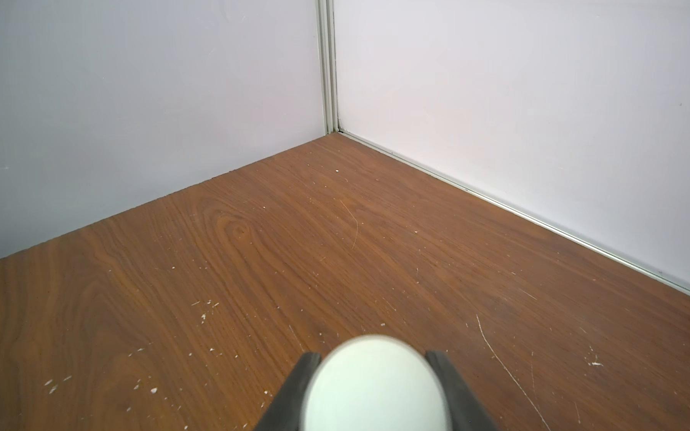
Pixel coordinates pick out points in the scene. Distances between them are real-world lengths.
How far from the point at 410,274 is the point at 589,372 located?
220 mm

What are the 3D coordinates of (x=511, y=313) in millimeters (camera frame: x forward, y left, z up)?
(323, -219, -120)

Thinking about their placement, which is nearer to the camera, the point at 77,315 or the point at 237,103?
the point at 77,315

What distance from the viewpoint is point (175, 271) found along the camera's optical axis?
1.255 feet

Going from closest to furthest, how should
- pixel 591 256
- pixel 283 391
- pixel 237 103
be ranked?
pixel 283 391 → pixel 591 256 → pixel 237 103

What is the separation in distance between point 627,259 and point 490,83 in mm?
335

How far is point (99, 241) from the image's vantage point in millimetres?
430

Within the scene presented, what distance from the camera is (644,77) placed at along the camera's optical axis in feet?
0.953

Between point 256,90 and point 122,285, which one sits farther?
point 256,90

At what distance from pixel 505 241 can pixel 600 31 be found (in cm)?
28.8

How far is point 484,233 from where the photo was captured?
44.1 cm

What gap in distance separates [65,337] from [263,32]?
21.94 inches

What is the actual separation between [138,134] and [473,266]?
60.0cm

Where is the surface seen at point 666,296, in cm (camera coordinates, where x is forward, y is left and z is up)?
(33.6, -46.1, -10.9)

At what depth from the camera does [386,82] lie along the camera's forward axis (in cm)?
57.8

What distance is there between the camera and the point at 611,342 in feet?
0.952

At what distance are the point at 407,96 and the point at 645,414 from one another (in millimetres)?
555

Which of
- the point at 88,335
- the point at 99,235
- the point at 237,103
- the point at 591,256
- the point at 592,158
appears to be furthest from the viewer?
the point at 237,103

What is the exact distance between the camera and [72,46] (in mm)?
386

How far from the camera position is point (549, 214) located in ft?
1.409

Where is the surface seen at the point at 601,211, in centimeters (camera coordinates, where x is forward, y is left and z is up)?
(37.2, -39.6, 0.5)

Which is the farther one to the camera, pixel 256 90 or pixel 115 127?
pixel 256 90

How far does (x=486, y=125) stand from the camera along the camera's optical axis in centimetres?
45.1
